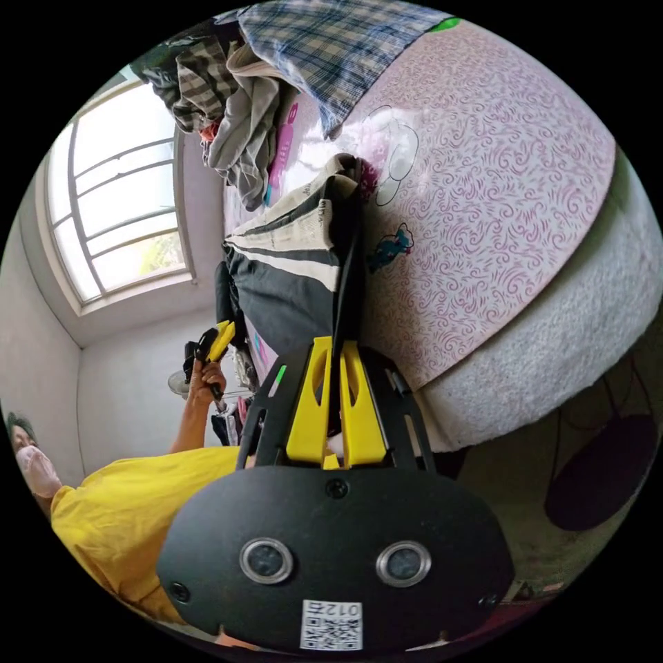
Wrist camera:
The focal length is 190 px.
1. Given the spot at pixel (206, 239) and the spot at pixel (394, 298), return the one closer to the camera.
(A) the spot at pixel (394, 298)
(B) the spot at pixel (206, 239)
(A)
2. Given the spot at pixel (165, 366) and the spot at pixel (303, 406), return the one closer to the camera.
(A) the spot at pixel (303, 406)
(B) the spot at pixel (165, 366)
(A)
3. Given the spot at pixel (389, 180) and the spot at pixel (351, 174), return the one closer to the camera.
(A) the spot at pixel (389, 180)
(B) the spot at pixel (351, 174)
(A)
